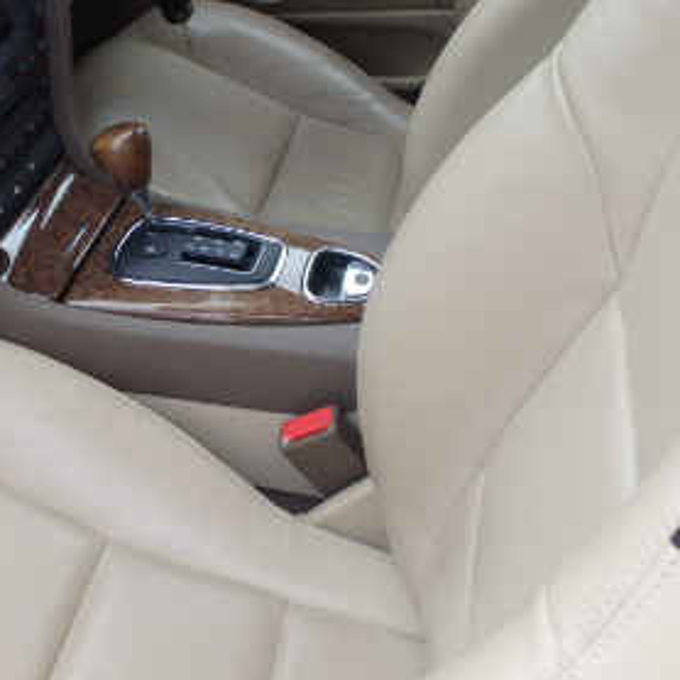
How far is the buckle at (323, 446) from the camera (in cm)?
90.9
